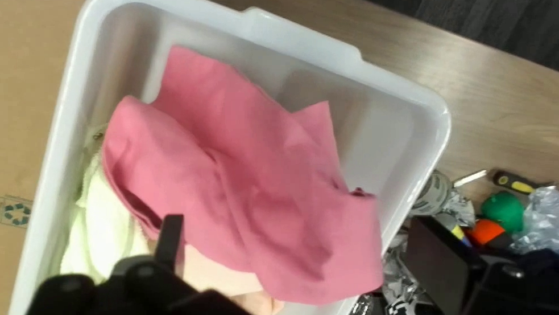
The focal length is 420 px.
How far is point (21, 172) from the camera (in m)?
0.382
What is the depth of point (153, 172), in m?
0.291
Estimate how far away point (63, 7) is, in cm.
33.1
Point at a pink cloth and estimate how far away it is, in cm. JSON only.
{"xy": [223, 160], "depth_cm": 30.3}
